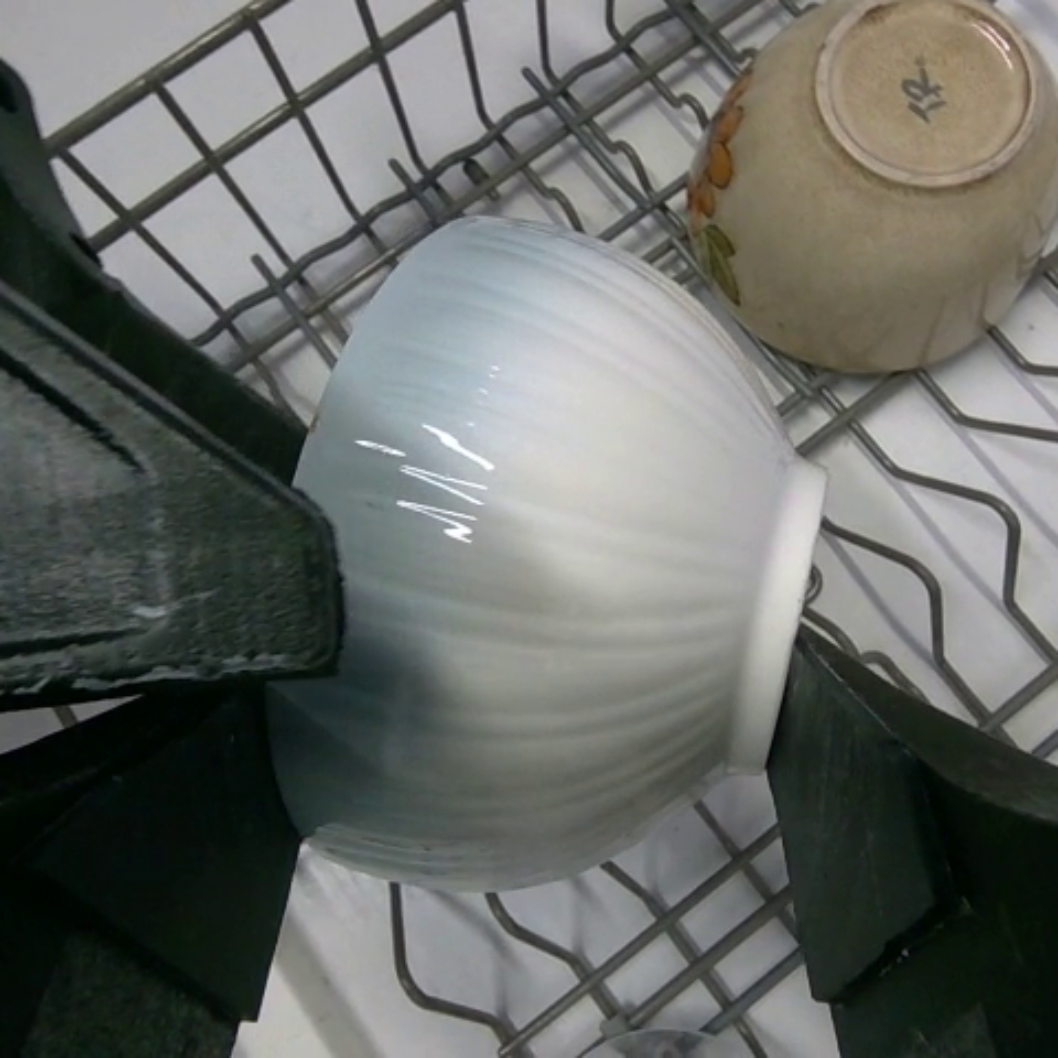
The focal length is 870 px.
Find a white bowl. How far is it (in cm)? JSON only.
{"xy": [563, 486], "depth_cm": 10.9}
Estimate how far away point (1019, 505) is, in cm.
28.1
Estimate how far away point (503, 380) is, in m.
0.111
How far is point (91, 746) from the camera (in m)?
0.087
